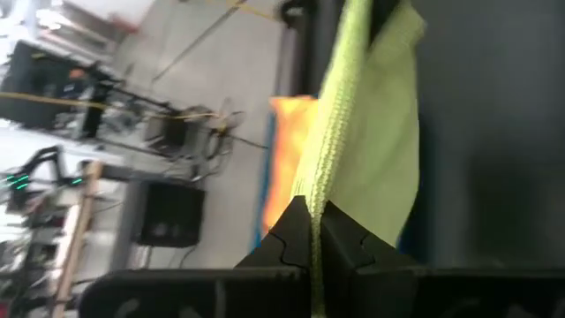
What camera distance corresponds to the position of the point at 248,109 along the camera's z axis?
2.41 m

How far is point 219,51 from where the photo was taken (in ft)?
10.33

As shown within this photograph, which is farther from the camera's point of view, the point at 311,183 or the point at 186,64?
the point at 186,64

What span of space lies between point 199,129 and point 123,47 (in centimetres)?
263.9

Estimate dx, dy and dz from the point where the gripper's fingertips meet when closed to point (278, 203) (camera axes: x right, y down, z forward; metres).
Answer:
(-0.018, 0.034, 0.260)

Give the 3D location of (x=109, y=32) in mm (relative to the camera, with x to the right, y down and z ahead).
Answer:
(-2685, -1997, 4341)

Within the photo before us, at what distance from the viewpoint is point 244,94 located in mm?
2518

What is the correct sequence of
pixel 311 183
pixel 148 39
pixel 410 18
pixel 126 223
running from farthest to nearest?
pixel 148 39 → pixel 126 223 → pixel 410 18 → pixel 311 183

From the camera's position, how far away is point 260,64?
2443 mm

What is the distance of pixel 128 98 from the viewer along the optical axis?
283.0 cm

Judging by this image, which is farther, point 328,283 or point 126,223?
point 126,223

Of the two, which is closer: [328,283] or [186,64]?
[328,283]

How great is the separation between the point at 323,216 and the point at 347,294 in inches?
1.02

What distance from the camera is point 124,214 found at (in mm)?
2288

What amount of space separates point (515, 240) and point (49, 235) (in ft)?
10.45

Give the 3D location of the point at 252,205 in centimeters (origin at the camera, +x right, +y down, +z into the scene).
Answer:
(-22.7, 30.8, 204.5)

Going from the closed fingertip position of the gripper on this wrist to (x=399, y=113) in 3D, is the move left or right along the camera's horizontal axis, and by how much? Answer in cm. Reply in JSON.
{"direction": "right", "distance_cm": 4.8}

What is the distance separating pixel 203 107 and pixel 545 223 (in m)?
3.13

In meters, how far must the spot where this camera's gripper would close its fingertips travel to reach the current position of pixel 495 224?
0.23

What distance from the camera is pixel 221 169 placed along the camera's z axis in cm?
249.4

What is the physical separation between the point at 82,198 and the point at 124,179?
0.37m

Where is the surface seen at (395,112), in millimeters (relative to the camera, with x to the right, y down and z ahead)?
(55, -25, 141)

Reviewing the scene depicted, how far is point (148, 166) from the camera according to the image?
3088 mm

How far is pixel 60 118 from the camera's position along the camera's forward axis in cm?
252.0

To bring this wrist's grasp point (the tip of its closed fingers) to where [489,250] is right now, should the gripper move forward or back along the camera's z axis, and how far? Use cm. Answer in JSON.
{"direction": "forward", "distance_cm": 13.7}

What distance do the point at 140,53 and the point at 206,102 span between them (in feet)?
7.65

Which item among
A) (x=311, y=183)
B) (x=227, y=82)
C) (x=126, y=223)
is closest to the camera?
(x=311, y=183)
